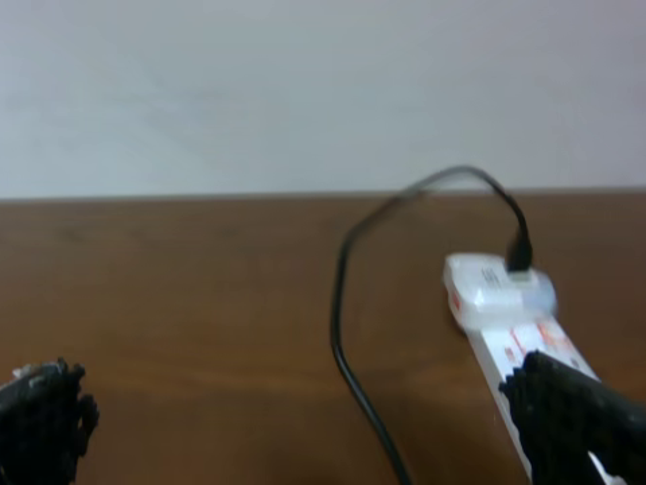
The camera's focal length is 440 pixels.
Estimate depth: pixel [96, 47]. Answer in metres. 0.515 m.
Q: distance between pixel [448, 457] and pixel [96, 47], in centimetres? 57.1 cm.
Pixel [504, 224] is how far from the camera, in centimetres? 53.6 cm.
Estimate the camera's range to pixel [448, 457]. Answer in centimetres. 27.7 cm.
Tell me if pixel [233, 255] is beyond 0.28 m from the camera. Yep.
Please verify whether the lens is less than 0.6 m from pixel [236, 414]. Yep.
